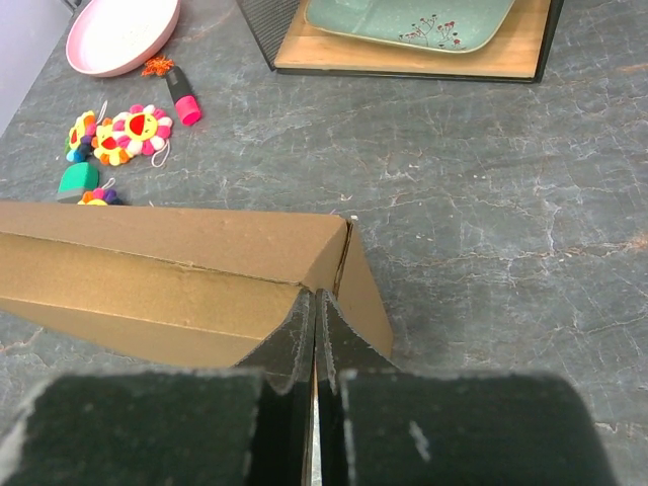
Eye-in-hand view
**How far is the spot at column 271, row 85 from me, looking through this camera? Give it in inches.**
about 18.9 inches

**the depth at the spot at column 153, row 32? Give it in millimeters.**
about 583 millimeters

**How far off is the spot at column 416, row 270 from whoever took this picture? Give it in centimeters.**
about 34.6 centimeters

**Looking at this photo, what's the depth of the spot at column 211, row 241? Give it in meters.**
about 0.171 meters

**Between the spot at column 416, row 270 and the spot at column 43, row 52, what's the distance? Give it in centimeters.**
about 79.1 centimeters

